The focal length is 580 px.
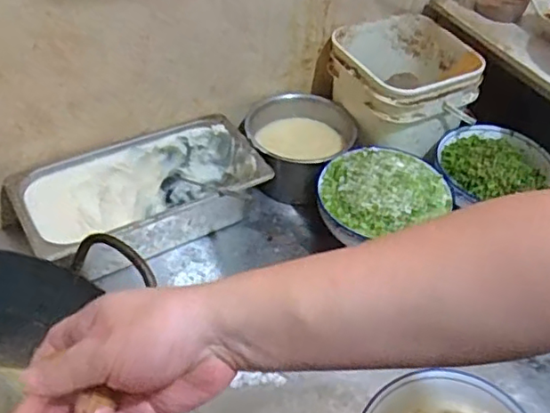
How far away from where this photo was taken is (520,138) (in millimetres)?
941

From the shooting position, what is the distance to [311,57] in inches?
39.06

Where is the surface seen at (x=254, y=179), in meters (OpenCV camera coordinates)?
(-0.023, -0.038, 0.857)

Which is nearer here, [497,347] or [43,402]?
[497,347]

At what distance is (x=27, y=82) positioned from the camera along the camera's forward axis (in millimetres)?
791

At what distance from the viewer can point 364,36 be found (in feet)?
3.296

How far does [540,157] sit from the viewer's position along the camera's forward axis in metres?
0.921

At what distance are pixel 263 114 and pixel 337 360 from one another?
2.305 ft

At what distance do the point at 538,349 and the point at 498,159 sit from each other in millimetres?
611

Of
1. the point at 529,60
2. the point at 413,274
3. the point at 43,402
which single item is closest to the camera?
the point at 413,274

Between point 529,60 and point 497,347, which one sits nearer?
point 497,347

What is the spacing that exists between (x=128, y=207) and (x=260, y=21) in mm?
338

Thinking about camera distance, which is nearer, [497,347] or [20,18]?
[497,347]

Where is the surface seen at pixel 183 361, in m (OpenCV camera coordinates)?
(-0.051, 0.092, 0.355)

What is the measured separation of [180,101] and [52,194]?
0.225 meters

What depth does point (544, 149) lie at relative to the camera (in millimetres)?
929

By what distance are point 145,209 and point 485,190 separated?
1.704ft

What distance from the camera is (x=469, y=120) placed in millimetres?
945

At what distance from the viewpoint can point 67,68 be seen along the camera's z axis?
2.629 ft

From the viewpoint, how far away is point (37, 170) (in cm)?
86.1

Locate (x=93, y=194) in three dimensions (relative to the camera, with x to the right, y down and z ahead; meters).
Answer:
(-0.248, -0.016, 0.866)

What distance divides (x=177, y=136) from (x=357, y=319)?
25.75 inches

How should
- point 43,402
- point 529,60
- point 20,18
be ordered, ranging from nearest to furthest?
point 43,402
point 20,18
point 529,60
